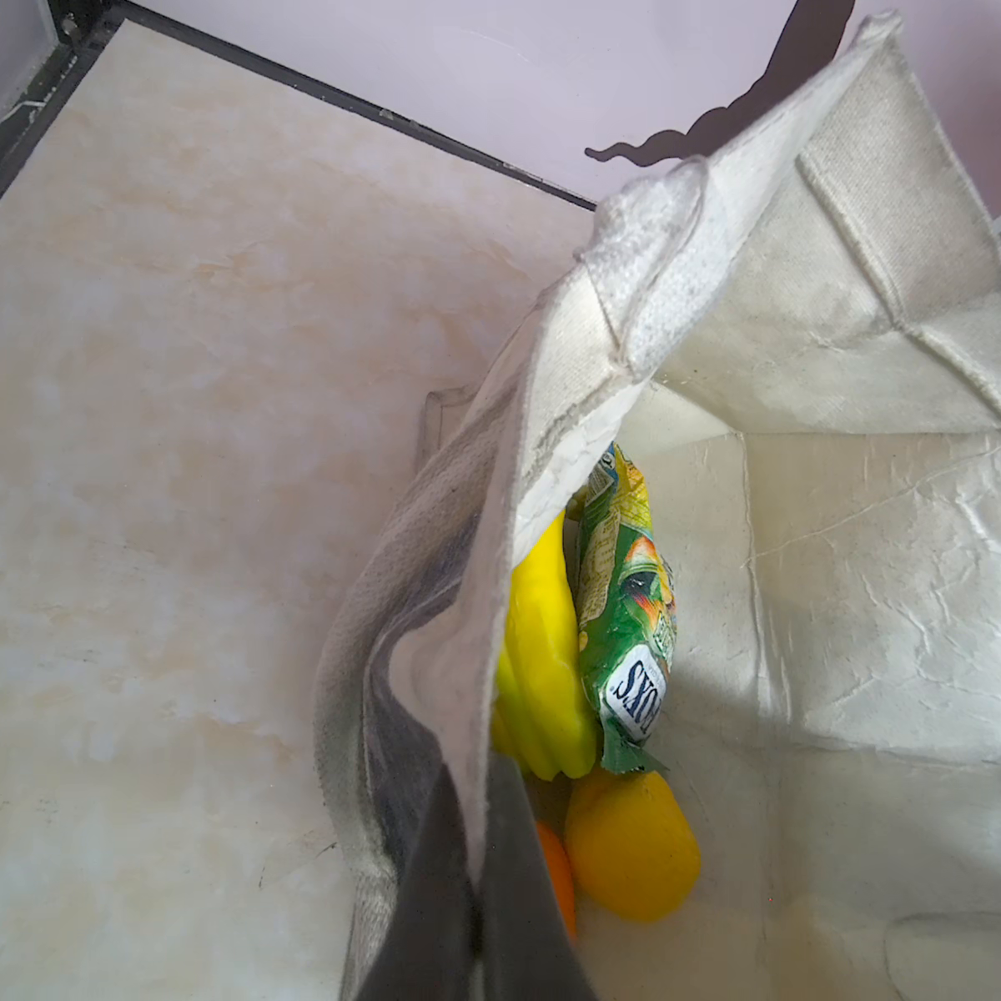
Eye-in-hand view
- If the yellow fruit at <630, 839> marks the destination, how far should the grocery bag at <913, 741> travel left/right, up/down and forward/back as the camera sees it? A rough figure will do.
- left 14 cm, down 4 cm, back 1 cm
- From this view, does the yellow fruit at <630, 839> appear wider than 15 cm? (yes/no)
- no
